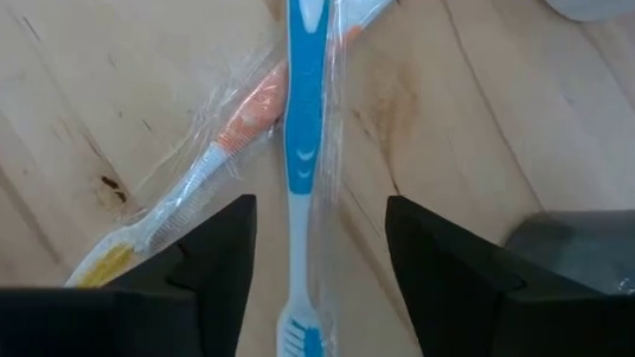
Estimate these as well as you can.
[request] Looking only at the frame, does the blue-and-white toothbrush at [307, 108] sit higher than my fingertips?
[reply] Yes
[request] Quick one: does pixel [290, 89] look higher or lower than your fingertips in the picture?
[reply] Higher
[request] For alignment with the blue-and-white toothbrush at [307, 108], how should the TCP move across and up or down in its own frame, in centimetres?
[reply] Left 0.4cm / up 2.5cm
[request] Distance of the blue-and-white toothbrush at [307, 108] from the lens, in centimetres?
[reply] 11.7cm
